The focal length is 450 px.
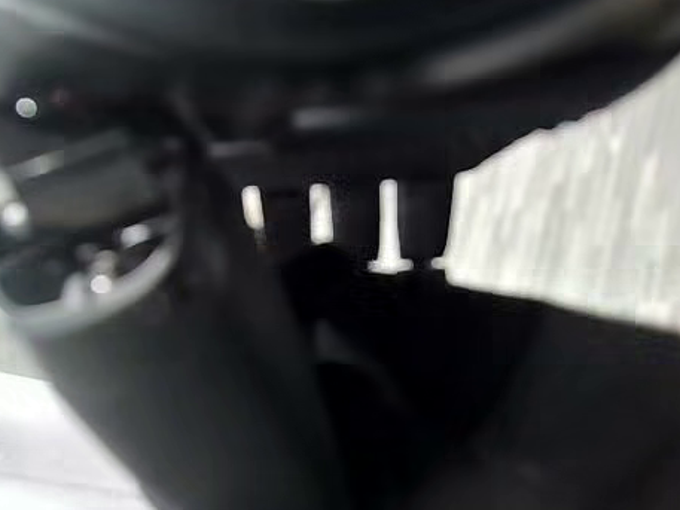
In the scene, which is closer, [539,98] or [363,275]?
[539,98]

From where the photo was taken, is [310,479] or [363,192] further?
[363,192]

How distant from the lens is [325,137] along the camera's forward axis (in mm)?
66

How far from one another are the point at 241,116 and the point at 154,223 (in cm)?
1.9

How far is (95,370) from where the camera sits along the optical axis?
0.06 meters

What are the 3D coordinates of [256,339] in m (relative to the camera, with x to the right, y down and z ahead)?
(-0.012, 0.012, 0.064)

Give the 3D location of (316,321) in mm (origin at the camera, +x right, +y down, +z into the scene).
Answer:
(-6, 18, 118)

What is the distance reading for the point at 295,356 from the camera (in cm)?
7.4

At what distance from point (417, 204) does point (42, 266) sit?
8.2 cm

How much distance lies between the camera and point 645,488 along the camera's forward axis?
98mm

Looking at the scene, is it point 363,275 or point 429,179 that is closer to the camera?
point 429,179

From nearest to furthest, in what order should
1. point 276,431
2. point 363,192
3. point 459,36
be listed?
point 459,36 → point 276,431 → point 363,192

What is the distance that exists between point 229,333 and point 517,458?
7.8 cm

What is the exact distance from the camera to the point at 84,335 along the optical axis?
0.06 metres

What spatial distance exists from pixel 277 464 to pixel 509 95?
7.4 centimetres

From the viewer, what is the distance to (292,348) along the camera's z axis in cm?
7.3

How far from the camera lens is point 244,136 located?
0.208 feet

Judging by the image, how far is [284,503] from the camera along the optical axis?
0.09 metres

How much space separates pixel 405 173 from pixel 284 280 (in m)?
0.05

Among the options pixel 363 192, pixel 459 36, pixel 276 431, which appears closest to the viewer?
pixel 459 36

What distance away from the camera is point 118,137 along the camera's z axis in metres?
0.06

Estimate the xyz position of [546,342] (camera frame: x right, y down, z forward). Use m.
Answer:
(0.055, 0.023, 0.118)
